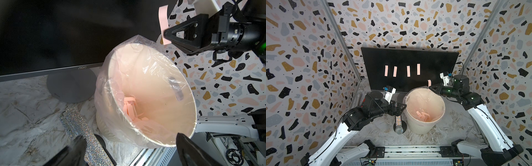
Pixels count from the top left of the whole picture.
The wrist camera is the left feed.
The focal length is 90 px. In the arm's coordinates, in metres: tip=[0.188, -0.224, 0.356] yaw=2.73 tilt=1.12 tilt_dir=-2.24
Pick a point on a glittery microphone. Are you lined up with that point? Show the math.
Glittery microphone: pixel (80, 129)
Where the gripper would land, going straight down: (101, 146)
Offset right in the picture ≈ -0.049 m
Offset up in the picture ≈ 0.027 m
Picture right, in the arm's axes = (cos(yaw), sin(yaw)) = (cos(2.73), sin(2.73)) = (-0.916, 0.400)
Picture up, in the arm's axes = (-sin(yaw), cos(yaw)) = (-0.400, -0.916)
Move = offset right · picture right + offset up · picture up = -0.049 · (-0.916, 0.400) + 0.027 · (-0.400, -0.916) = (0.034, -0.044) m
Goal = tip + move = (0.188, -0.224) + (0.034, -0.044) = (0.222, -0.268) m
Length of the move = √(0.034² + (-0.044)²) = 0.056 m
Lined up (within 0.02 m)? 0.056 ≥ 0.02, so no
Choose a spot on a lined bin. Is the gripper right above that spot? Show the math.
Lined bin: pixel (155, 97)
Where the gripper would land, going straight down: (101, 146)
Offset right in the picture ≈ 0.185 m
Offset up in the picture ≈ 0.159 m
Picture right, in the arm's axes = (cos(yaw), sin(yaw)) = (cos(2.73), sin(2.73)) = (-0.916, 0.400)
Picture up, in the arm's axes = (-sin(yaw), cos(yaw)) = (-0.400, -0.916)
Move = offset right · picture right + offset up · picture up = 0.185 · (-0.916, 0.400) + 0.159 · (-0.400, -0.916) = (-0.233, -0.072) m
Goal = tip + move = (0.188, -0.224) + (-0.233, -0.072) = (-0.045, -0.296) m
Length of the move = √((-0.233)² + (-0.072)²) = 0.244 m
Lined up (within 0.02 m)? 0.244 ≥ 0.02, so no
